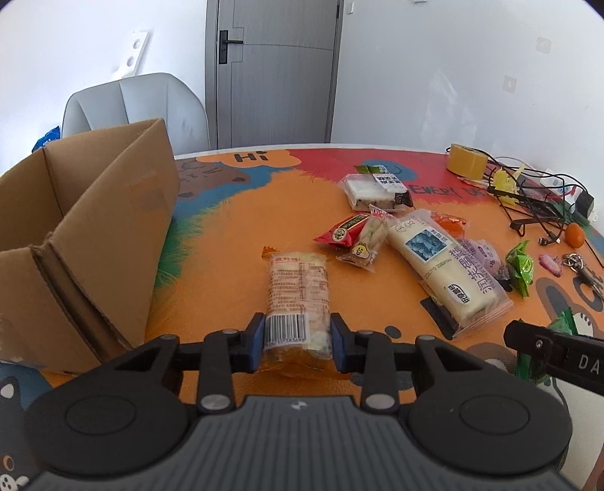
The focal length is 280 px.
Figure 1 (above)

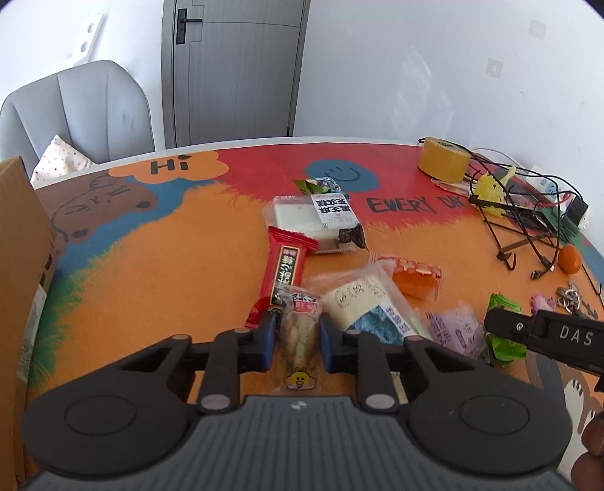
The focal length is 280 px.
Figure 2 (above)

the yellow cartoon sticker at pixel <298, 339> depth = 130 millimeters
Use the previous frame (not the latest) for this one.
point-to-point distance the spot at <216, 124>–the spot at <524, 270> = 1831 millimeters
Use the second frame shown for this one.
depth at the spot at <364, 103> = 1083 millimeters
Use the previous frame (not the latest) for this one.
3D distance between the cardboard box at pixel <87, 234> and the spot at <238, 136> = 1849 millimeters
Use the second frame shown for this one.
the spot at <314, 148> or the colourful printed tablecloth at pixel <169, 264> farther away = The spot at <314, 148>
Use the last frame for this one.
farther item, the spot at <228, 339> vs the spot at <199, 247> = The spot at <199, 247>
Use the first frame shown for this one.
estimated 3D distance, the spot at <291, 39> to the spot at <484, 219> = 1740 millimeters
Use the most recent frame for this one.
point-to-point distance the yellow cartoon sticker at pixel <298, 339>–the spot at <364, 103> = 1216 millimeters
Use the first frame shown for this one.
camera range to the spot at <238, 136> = 1742 millimeters
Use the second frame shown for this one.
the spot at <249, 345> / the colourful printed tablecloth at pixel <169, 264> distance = 127 millimeters
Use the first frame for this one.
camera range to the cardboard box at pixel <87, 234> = 91 millimeters
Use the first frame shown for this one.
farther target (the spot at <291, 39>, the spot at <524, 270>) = The spot at <291, 39>
